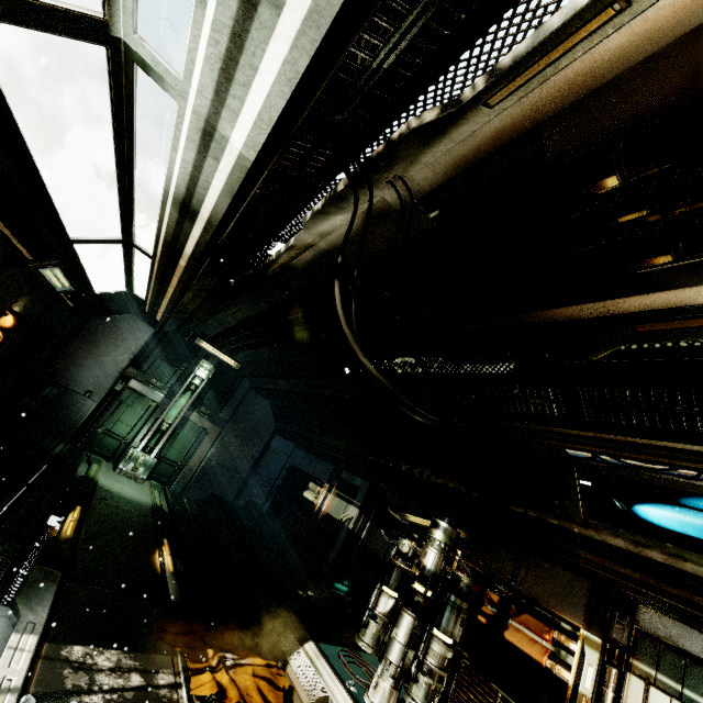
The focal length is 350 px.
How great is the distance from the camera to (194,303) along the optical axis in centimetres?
716

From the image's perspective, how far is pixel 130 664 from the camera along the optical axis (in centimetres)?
371

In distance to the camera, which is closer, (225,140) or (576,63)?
(576,63)

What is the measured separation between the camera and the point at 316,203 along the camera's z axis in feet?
10.4

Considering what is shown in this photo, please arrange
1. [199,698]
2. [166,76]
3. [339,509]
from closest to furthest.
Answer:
1. [166,76]
2. [199,698]
3. [339,509]

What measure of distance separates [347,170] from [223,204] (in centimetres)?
122

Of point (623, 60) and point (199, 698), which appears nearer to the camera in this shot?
point (623, 60)

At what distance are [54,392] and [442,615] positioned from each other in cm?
1037

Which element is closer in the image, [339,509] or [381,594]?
[381,594]

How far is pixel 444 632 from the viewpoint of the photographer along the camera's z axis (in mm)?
4332

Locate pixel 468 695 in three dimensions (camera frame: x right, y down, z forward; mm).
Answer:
(1723, 5071, 5176)

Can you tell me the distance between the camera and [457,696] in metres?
5.27

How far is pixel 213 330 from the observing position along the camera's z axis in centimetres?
1165

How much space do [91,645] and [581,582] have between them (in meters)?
6.02

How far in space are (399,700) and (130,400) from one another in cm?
1022

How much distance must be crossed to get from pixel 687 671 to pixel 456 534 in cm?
261

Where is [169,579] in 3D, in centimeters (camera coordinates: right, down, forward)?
(-298, 373, 576)

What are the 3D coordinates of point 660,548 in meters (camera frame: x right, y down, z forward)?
(3.11, 1.99, 3.54)

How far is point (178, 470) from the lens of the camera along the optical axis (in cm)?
1155

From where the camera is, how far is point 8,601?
373 centimetres

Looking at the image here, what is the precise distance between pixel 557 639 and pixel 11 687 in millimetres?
5982

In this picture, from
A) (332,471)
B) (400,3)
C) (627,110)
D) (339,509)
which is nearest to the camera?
(400,3)

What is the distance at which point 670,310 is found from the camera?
2541 millimetres
